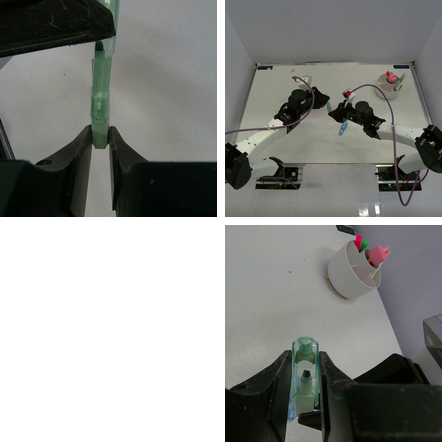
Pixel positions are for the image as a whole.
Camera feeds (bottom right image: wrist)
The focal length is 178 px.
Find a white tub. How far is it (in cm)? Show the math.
Location: (349, 277)
Edge pixels: (340, 249), (364, 294)
Size in the image = √((364 − 340)² + (294 − 249)²) = 51 px
True size ≈ 14.0 cm
Depth = focal length × true size ÷ size in the image = 178 × 14.0 ÷ 51 = 48.9 cm
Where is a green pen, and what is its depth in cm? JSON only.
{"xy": [305, 376], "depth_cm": 15.3}
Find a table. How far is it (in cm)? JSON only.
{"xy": [238, 306], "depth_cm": 34.7}
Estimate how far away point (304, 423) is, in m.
0.188
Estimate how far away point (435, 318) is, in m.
0.151
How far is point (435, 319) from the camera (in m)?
0.151
